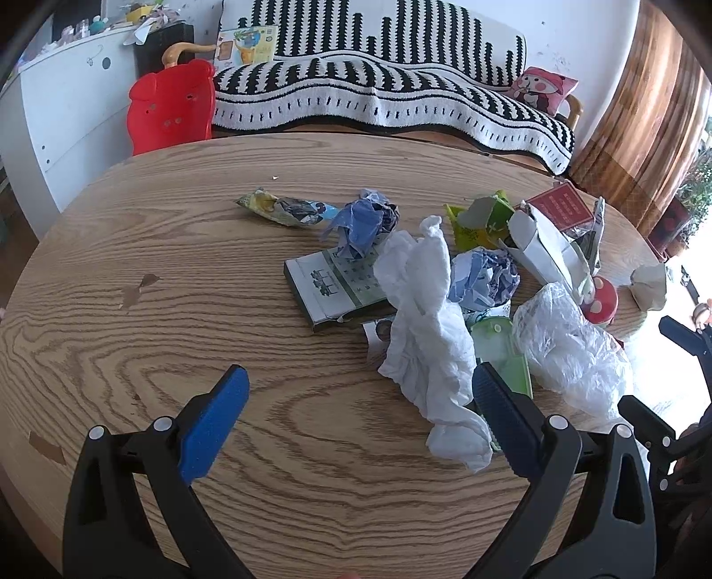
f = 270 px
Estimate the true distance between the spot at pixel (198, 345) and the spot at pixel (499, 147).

106.5 centimeters.

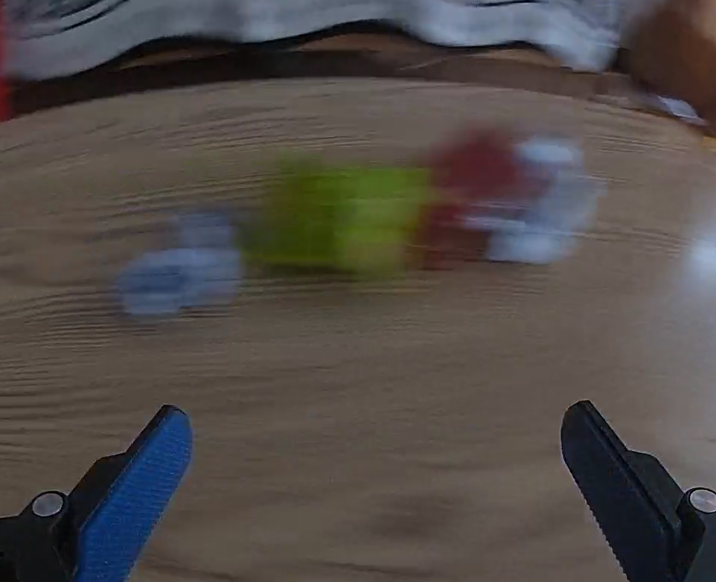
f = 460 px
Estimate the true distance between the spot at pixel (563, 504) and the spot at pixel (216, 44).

89.4 centimeters.

